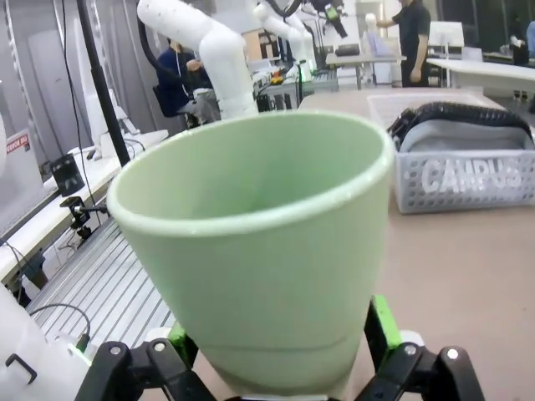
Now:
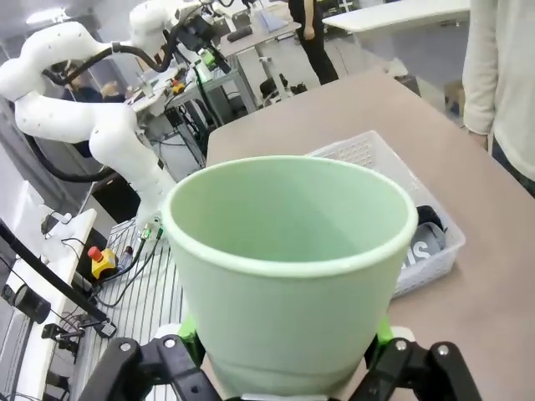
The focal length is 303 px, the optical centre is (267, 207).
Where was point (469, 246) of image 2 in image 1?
out of view
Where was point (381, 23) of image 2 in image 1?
[482, 70]
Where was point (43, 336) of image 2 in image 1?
[62, 205]
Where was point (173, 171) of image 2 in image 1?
hidden
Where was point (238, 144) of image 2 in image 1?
[333, 103]
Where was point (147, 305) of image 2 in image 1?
hidden
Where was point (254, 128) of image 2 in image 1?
[351, 98]
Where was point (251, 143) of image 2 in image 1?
[346, 104]
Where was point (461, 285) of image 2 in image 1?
out of view
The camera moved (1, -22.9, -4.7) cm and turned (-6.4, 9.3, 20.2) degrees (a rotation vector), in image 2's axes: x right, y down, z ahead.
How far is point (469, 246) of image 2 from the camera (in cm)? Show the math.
Same point in image 1: out of view, so can't triangulate
Depth ~ 36.0 cm
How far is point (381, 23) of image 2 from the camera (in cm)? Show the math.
Same point in image 1: (482, 70)
Lens distortion: too large to triangulate
Depth ~ 128.4 cm
